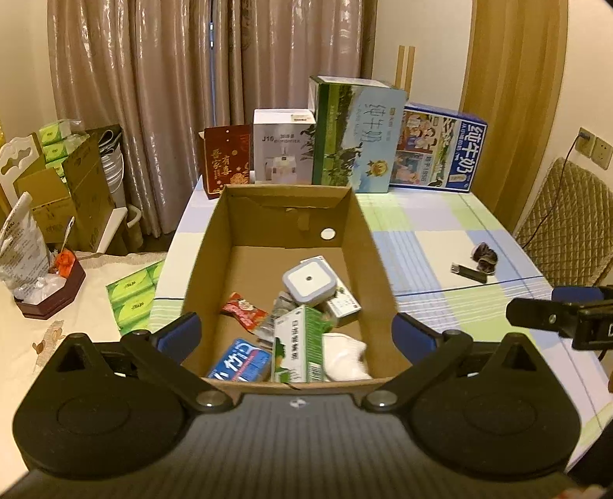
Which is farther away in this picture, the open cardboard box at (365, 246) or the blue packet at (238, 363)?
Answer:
The open cardboard box
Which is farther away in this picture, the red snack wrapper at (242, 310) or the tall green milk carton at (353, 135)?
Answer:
The tall green milk carton
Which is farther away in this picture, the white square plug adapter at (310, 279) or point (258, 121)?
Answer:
Point (258, 121)
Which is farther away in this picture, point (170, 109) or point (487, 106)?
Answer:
Point (170, 109)
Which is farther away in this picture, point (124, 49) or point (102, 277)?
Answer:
Point (124, 49)
